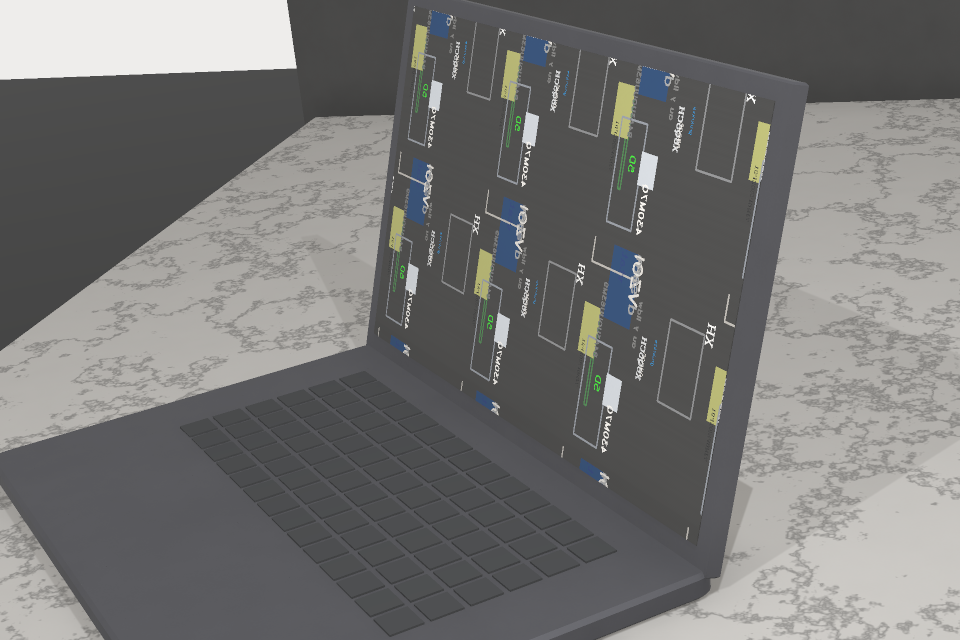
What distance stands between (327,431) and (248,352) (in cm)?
16.9

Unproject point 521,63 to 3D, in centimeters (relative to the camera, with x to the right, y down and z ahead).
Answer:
(2.1, -12.8, 84.2)

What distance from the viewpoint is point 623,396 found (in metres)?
0.765

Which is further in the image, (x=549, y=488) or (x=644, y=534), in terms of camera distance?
(x=549, y=488)

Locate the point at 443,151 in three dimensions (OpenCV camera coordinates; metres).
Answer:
(-0.020, -0.091, 0.913)

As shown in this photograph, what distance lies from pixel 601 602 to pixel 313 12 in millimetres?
952

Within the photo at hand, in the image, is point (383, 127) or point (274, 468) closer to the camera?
point (274, 468)

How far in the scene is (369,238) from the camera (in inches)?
48.13

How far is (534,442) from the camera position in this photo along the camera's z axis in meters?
0.833

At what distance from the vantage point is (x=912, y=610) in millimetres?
692

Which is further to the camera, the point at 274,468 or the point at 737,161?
the point at 274,468

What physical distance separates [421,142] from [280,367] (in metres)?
0.171

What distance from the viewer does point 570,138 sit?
80.3 cm

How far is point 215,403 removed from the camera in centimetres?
93.8

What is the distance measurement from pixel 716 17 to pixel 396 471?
734mm

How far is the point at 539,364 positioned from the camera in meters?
0.828

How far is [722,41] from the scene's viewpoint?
4.742 ft
